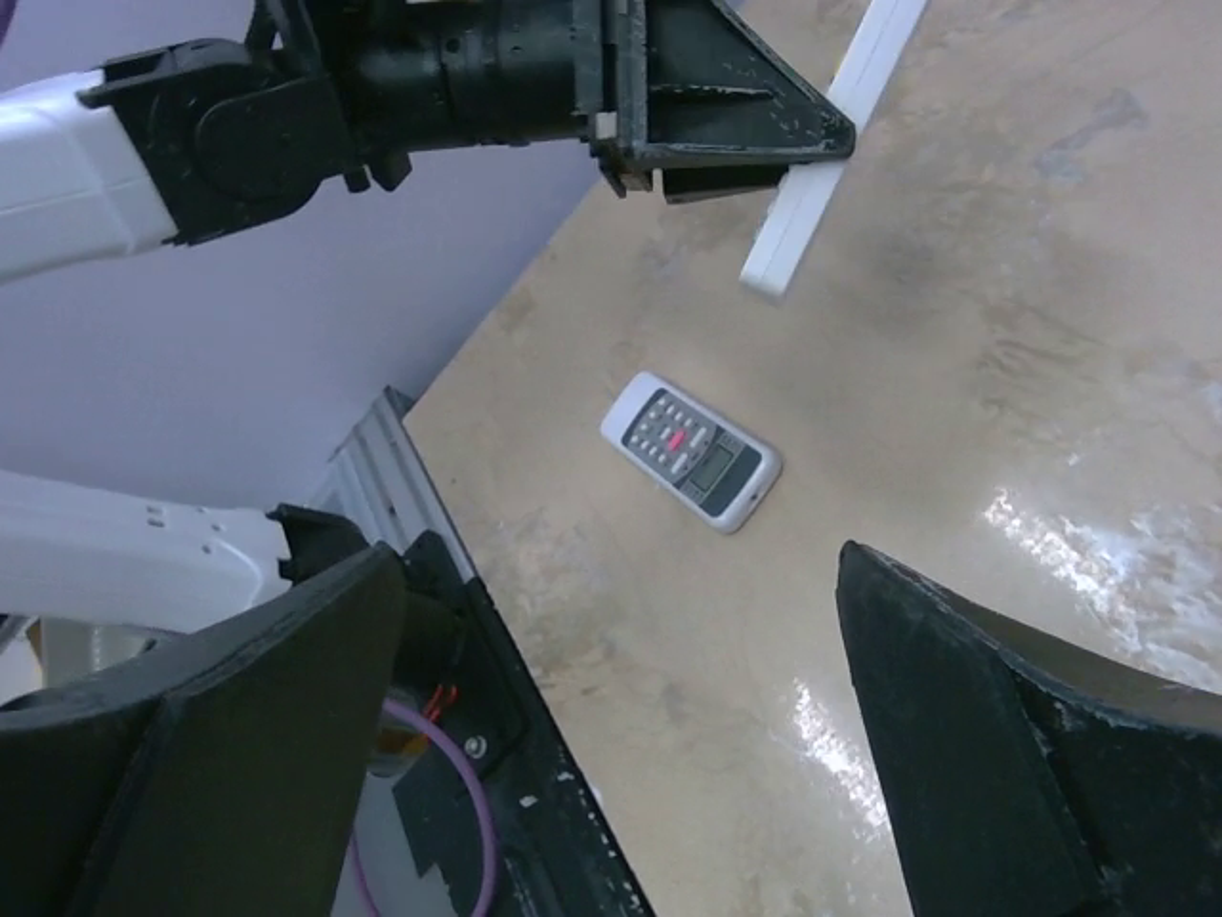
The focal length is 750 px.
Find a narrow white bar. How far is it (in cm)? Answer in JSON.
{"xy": [863, 85], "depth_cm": 27.5}
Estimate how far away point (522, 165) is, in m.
0.639
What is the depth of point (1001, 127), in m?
0.422
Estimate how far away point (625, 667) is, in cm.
43.6
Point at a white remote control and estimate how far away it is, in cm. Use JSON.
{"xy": [707, 459], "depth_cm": 43.7}
